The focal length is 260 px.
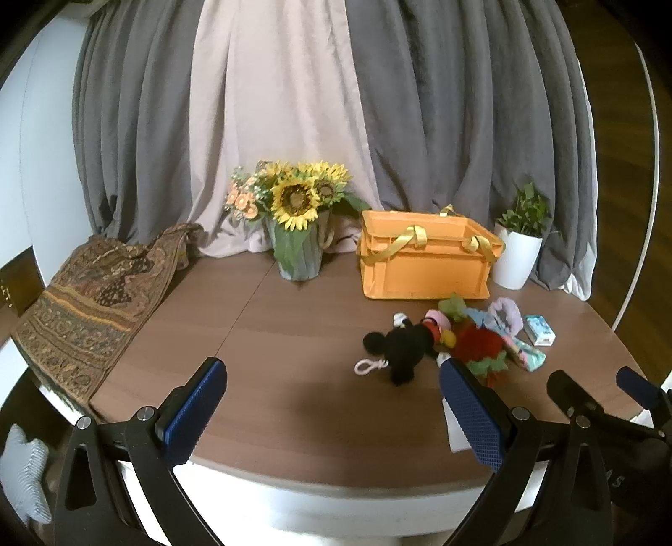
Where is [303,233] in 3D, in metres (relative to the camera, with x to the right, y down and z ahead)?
(-0.051, -0.092, 0.448)

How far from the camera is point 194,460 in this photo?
8.96 inches

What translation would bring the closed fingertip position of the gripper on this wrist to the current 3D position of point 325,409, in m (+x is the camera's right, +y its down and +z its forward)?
(-0.009, 0.124, 0.172)

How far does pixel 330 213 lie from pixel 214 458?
1.631 ft

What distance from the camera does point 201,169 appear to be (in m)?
0.600

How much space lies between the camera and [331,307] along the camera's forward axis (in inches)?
19.61

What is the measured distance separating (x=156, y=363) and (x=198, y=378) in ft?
1.242

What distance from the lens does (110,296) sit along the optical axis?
46.2cm

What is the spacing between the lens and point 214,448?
24.1 centimetres

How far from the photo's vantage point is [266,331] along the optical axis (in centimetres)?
43.7

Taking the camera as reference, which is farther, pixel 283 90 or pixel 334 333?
pixel 283 90

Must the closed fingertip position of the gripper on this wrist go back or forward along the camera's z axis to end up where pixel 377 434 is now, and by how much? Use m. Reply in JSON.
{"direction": "forward", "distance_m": 0.137}

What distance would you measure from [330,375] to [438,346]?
0.604 feet

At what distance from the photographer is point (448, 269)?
48.1 centimetres

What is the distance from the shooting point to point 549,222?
524 mm

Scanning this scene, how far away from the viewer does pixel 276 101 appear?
0.500 meters

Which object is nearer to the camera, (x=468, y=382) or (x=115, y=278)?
(x=468, y=382)

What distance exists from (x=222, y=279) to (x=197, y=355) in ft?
0.859

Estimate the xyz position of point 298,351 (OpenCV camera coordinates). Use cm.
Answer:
(-5.3, 10.5, 39.5)

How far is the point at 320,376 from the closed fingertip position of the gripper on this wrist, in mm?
241

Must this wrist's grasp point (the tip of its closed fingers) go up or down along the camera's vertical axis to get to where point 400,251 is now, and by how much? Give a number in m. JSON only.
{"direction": "up", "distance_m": 0.096}

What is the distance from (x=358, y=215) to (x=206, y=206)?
17.67 inches

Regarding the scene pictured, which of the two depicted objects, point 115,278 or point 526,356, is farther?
point 115,278

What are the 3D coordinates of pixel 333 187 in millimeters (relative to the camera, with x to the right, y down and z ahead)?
(2, -184, 465)

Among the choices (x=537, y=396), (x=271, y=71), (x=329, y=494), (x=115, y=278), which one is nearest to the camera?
(x=329, y=494)

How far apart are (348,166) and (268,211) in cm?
26.4

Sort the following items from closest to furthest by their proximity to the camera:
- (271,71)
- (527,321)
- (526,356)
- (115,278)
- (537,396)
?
(537,396) → (526,356) → (527,321) → (271,71) → (115,278)
